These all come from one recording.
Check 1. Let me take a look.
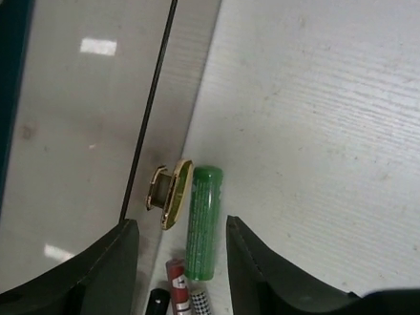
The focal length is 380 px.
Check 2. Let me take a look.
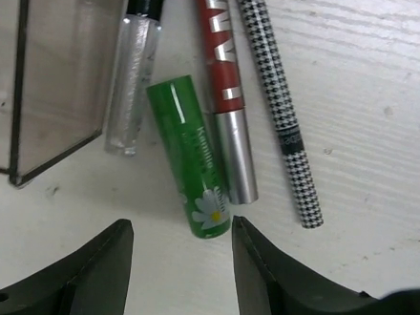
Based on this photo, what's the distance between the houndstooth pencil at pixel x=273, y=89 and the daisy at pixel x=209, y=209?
I'd say 5.4 centimeters.

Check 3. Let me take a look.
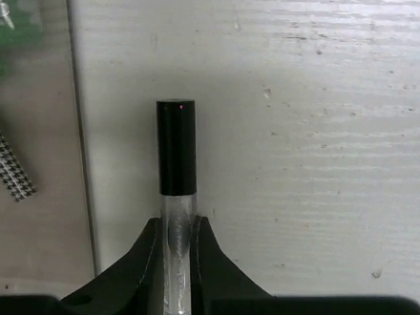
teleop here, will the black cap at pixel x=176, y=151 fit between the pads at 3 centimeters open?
yes

